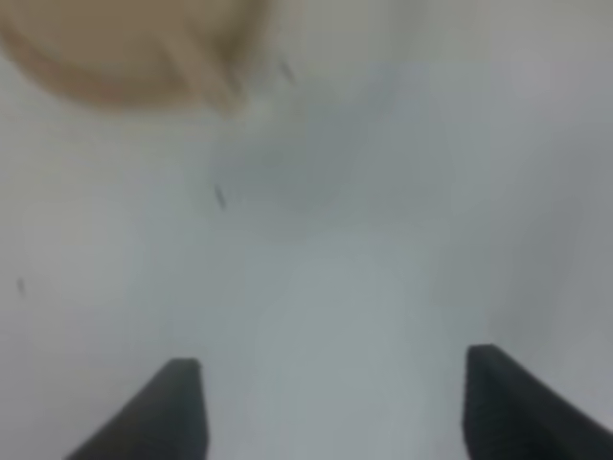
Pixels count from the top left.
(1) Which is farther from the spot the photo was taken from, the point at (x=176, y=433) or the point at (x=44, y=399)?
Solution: point at (x=44, y=399)
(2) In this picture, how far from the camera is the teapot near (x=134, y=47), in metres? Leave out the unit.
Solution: 0.228
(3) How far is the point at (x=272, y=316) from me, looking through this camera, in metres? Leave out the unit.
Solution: 0.251
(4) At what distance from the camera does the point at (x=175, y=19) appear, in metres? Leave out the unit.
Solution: 0.228
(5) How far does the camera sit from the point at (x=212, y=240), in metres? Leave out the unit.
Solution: 0.244
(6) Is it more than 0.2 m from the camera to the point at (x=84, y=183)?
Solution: Yes
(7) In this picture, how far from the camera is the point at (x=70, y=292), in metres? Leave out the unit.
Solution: 0.241
